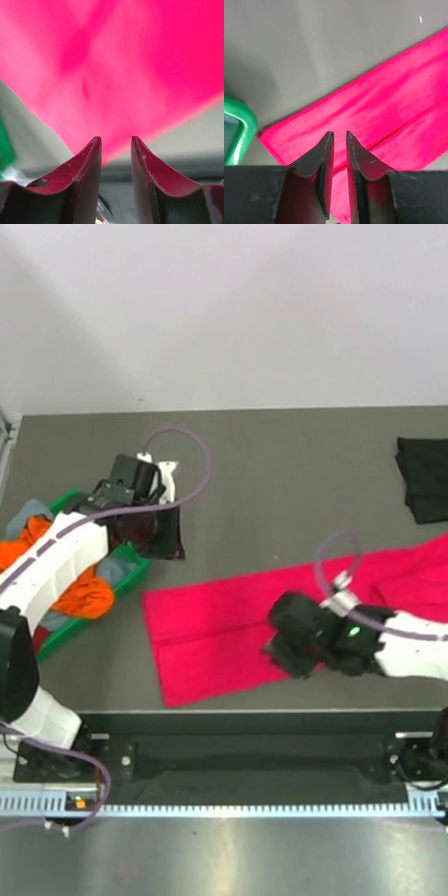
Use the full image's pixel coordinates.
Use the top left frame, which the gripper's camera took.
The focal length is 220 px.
[request] Estimate depth: the surface at (x=96, y=69).
A) 0.22 meters
B) 0.05 meters
C) 0.10 meters
D) 0.02 meters
[reply] A
[request] Need to know if the surface at (x=80, y=66) is further from the camera than the pink-red t-shirt near (x=155, y=48).
A) Yes
B) No
[reply] A
[request] farther from camera: the surface at (x=111, y=124) than the surface at (x=69, y=3)?
A) Yes
B) No
[reply] A
[request] Please report the distance between the lens and the surface at (x=31, y=15).
A) 0.43 meters
B) 0.23 meters
C) 0.12 meters
D) 0.06 meters
[reply] B
